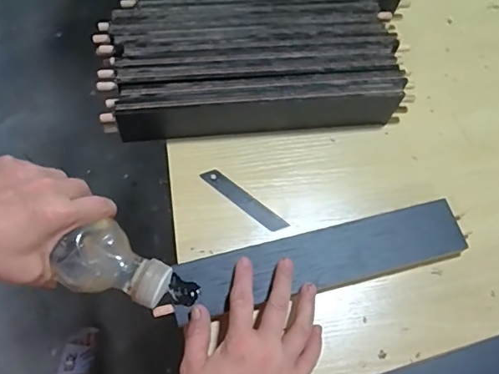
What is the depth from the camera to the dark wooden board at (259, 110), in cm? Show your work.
Edges: (117, 120), (401, 99)
Physical size across the line of sight ≈ 29.3 cm
Size in pixels = sqrt((401 - 117)^2 + (120 - 99)^2) = 285 px
Focal length ≈ 480 px
Distance = focal length * physical size / size in pixels = 480 * 29.3 / 285 = 49.3 cm
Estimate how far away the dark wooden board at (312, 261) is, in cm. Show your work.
Edges: (200, 290), (459, 224)
Physical size across the line of sight ≈ 25.5 cm
Size in pixels = sqrt((459 - 200)^2 + (290 - 224)^2) = 267 px
Distance = focal length * physical size / size in pixels = 480 * 25.5 / 267 = 45.8 cm
